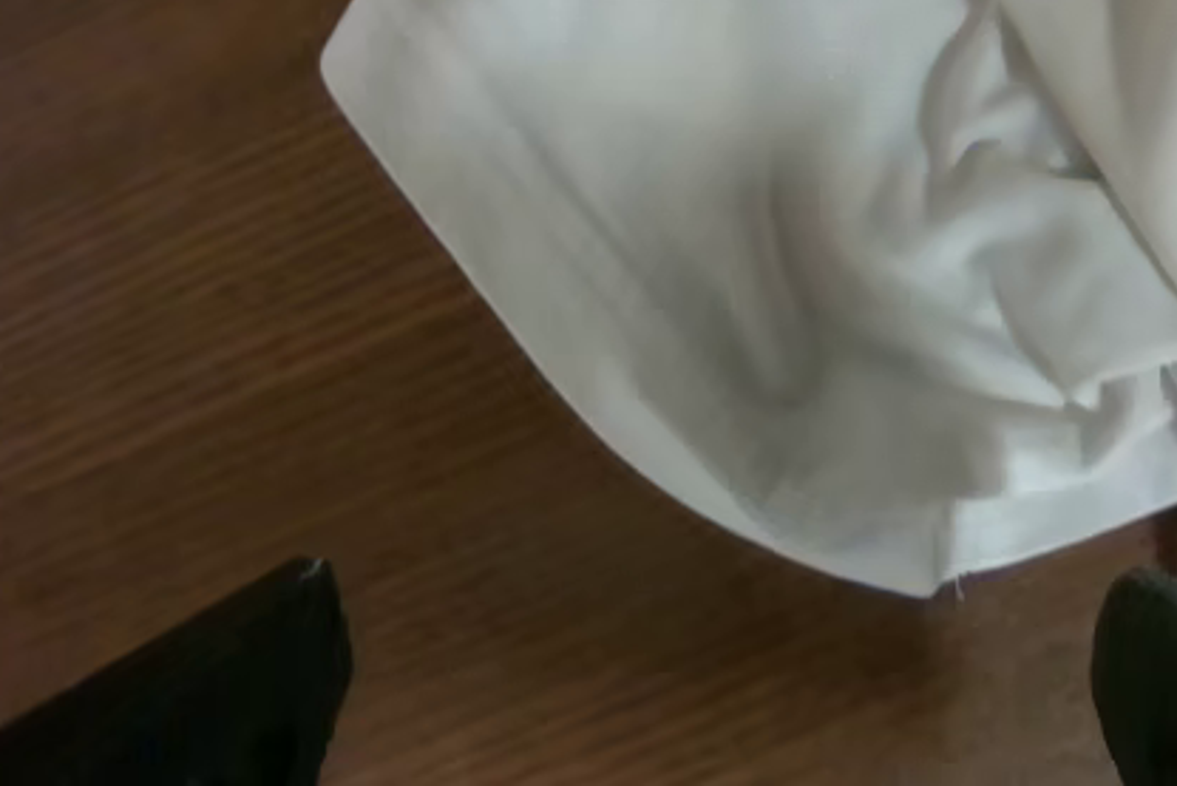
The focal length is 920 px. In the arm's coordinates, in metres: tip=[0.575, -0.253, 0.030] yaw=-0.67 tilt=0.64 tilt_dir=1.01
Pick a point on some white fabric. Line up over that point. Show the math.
White fabric: pixel (764, 1)
Where the gripper would land: (739, 573)
Gap right in the image: about 0.005 m
Gap up in the image: about 0.083 m
Image right, in the arm's axes = (cos(yaw), sin(yaw)) = (cos(-0.67), sin(-0.67)) = (0.784, -0.621)
Image up, in the arm's axes = (-sin(yaw), cos(yaw)) = (0.621, 0.784)
Move = gap right * image right + gap up * image up = 0.005 * (0.784, -0.621) + 0.083 * (0.621, 0.784) = (0.055, 0.062) m
Target = tip + move = (0.575, -0.253) + (0.055, 0.062) = (0.630, -0.191) m
Length of the move = sqrt(0.055^2 + 0.062^2) = 0.083 m
Lined up already (within 0.02 m)? 0.083 >= 0.02, so no
